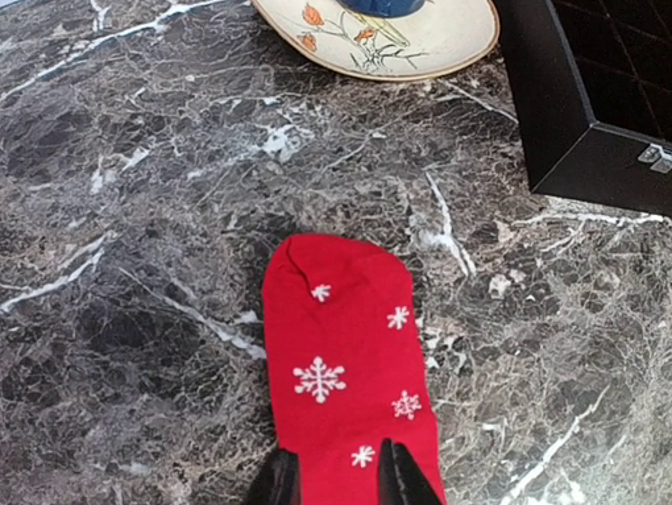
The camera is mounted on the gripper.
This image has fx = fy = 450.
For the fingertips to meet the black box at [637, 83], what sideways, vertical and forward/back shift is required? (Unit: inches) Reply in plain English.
About 9.1 inches right, 2.7 inches up and 9.2 inches forward.
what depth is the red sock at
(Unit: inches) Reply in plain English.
It's roughly 8.6 inches from the lens.
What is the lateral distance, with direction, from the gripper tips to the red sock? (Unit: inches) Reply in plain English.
Something like 0.2 inches right.
